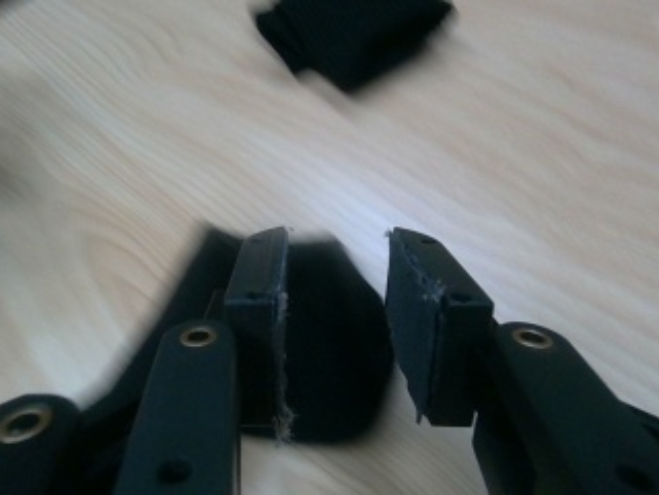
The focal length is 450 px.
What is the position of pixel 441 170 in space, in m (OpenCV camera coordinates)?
(0.050, -0.035, 0.207)

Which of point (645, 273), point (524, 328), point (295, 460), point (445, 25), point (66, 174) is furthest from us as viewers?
point (445, 25)

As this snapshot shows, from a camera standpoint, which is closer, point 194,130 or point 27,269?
point 27,269

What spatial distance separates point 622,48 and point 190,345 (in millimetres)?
260

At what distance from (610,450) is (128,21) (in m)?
0.356

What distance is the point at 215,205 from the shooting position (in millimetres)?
210

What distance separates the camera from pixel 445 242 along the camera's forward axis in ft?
0.615

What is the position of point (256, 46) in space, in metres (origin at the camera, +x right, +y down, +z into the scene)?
(-0.045, -0.124, 0.272)

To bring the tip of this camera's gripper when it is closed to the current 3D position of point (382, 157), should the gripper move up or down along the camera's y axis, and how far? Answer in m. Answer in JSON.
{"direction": "up", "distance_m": 0.051}

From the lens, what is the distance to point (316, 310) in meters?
0.173

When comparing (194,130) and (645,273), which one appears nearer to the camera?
(645,273)

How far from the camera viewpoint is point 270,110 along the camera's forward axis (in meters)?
0.240

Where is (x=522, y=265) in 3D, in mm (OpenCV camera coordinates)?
(74, 7, 179)

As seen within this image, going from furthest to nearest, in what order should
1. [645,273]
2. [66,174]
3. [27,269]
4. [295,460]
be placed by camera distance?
1. [66,174]
2. [27,269]
3. [645,273]
4. [295,460]

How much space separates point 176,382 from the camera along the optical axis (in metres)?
0.061

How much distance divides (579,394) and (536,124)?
18.2 cm

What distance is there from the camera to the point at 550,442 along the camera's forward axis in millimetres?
54

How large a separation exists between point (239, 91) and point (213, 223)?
0.090m

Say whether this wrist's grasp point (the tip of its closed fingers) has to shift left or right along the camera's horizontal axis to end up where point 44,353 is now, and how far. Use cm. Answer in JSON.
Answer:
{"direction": "left", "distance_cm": 11.9}

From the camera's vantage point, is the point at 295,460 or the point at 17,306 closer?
the point at 295,460

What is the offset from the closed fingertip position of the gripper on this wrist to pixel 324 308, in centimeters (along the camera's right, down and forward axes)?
(-0.2, 1.5, 6.1)

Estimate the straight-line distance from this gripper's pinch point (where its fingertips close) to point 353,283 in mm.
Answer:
68

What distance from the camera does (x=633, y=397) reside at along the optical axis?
15.1 centimetres

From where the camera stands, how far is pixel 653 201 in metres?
0.187

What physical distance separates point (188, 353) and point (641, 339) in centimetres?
15.9

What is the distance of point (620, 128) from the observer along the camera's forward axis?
0.207 meters

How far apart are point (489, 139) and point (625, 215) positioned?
63mm
